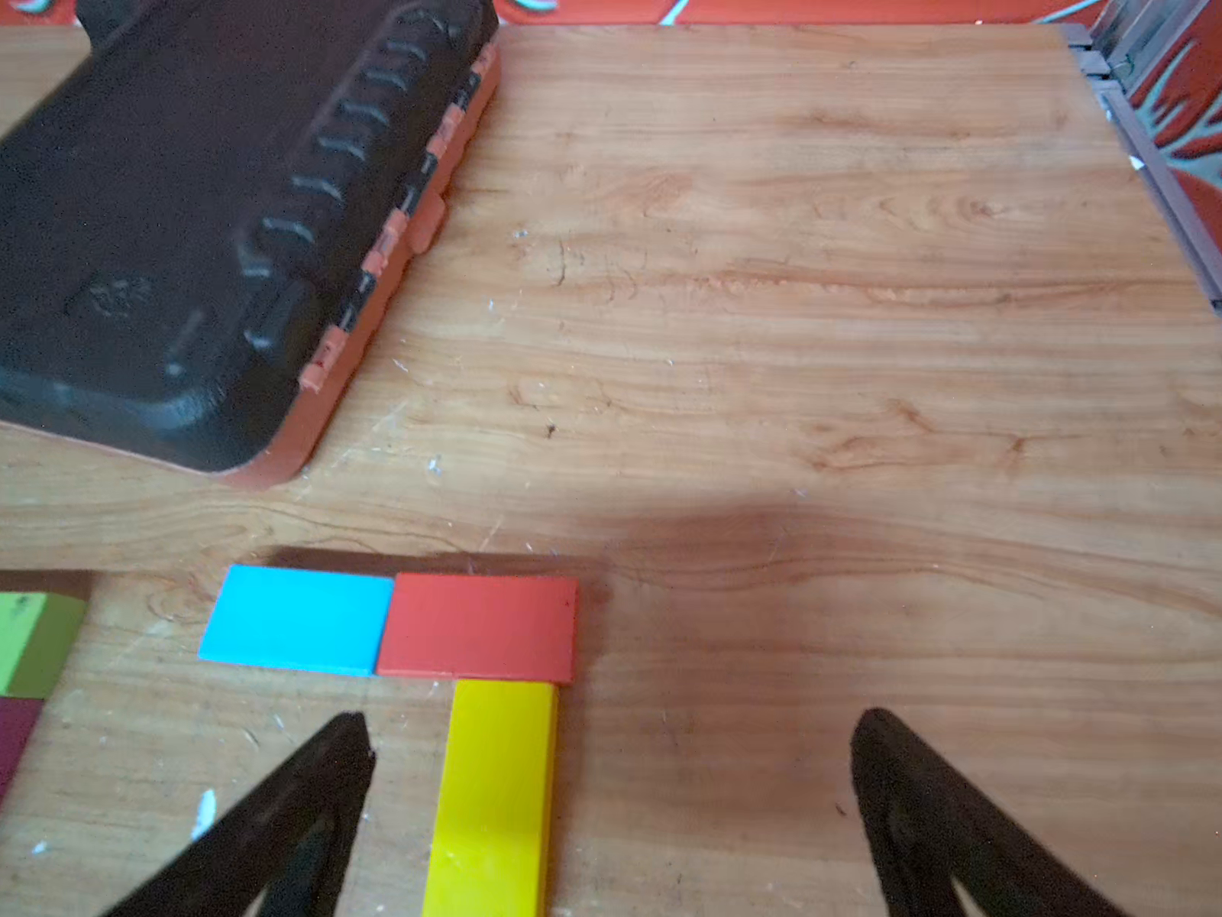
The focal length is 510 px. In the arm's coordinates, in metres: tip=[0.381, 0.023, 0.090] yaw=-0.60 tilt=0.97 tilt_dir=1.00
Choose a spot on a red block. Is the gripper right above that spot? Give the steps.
Red block: at (467, 625)
Where the gripper would land: (625, 746)
Error right in the image ≈ -0.051 m
Error up in the image ≈ 0.032 m
Image right, in the arm's axes = (cos(yaw), sin(yaw)) = (cos(-0.60), sin(-0.60)) = (0.825, -0.565)
Image up, in the arm's axes = (-sin(yaw), cos(yaw)) = (0.565, 0.825)
Move = error right · image right + error up · image up = -0.051 · (0.825, -0.565) + 0.032 · (0.565, 0.825) = (-0.024, 0.055) m
Target = tip + move = (0.381, 0.023) + (-0.024, 0.055) = (0.357, 0.078) m
Length of the move = √((-0.024)² + 0.055²) = 0.060 m
Lined up (within 0.02 m)? 0.060 ≥ 0.02, so no
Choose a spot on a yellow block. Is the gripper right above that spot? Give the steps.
Yellow block: at (487, 857)
Where the gripper would land: (625, 746)
Error right in the image ≈ -0.037 m
Error up in the image ≈ -0.025 m
Image right, in the arm's axes = (cos(yaw), sin(yaw)) = (cos(-0.60), sin(-0.60)) = (0.825, -0.565)
Image up, in the arm's axes = (-sin(yaw), cos(yaw)) = (0.565, 0.825)
Move = error right · image right + error up · image up = -0.037 · (0.825, -0.565) + (-0.025) · (0.565, 0.825) = (-0.045, 0.000) m
Target = tip + move = (0.381, 0.023) + (-0.045, 0.000) = (0.336, 0.023) m
Length of the move = √((-0.045)² + 0.000²) = 0.045 m
Lined up (within 0.02 m)? 0.045 ≥ 0.02, so no
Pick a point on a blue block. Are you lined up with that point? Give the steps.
Blue block: at (289, 619)
Where the gripper would land: (625, 746)
Error right in the image ≈ -0.109 m
Error up in the image ≈ 0.032 m
Image right, in the arm's axes = (cos(yaw), sin(yaw)) = (cos(-0.60), sin(-0.60)) = (0.825, -0.565)
Image up, in the arm's axes = (-sin(yaw), cos(yaw)) = (0.565, 0.825)
Move = error right · image right + error up · image up = -0.109 · (0.825, -0.565) + 0.032 · (0.565, 0.825) = (-0.072, 0.088) m
Target = tip + move = (0.381, 0.023) + (-0.072, 0.088) = (0.309, 0.111) m
Length of the move = √((-0.072)² + 0.088²) = 0.114 m
Lined up (within 0.02 m)? 0.114 ≥ 0.02, so no
